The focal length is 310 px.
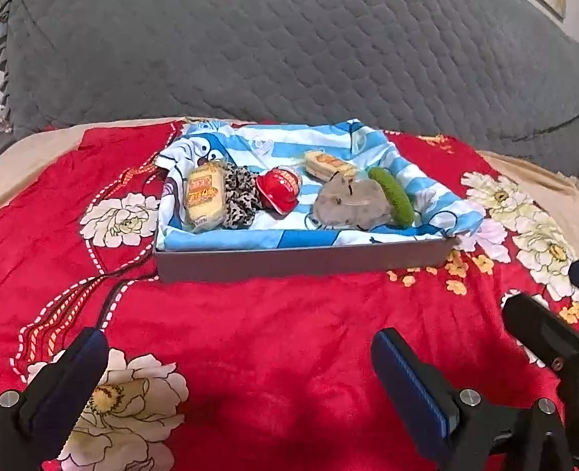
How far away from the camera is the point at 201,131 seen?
0.430 m

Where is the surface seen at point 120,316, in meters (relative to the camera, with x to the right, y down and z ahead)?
(-0.131, 0.064, 0.215)

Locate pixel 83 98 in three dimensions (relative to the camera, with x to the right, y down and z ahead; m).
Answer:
(-0.446, -0.311, 0.542)

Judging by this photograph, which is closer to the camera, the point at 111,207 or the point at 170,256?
the point at 170,256

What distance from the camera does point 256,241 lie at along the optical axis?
0.258 m

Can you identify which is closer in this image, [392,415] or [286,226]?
[392,415]

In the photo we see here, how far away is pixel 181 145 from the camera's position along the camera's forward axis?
384 millimetres

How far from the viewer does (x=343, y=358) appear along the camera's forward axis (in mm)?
219

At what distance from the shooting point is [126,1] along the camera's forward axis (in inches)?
18.09

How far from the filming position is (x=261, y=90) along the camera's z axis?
625mm

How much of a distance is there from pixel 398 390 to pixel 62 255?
299mm

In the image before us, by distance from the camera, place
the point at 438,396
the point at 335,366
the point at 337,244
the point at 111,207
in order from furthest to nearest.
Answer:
the point at 111,207 → the point at 337,244 → the point at 335,366 → the point at 438,396

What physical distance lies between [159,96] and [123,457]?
2.133 ft

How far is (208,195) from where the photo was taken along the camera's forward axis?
30.4 centimetres

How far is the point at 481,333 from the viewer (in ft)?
0.793

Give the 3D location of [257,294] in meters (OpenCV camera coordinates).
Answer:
(-0.027, 0.050, 0.264)

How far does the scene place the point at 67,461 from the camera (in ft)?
0.399

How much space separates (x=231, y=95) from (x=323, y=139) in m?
0.283

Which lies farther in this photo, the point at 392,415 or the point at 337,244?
the point at 337,244

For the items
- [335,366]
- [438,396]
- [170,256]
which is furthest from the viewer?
[170,256]

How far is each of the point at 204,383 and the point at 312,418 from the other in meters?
0.077

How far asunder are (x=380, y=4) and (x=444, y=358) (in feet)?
2.345

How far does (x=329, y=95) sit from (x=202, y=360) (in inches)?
24.41
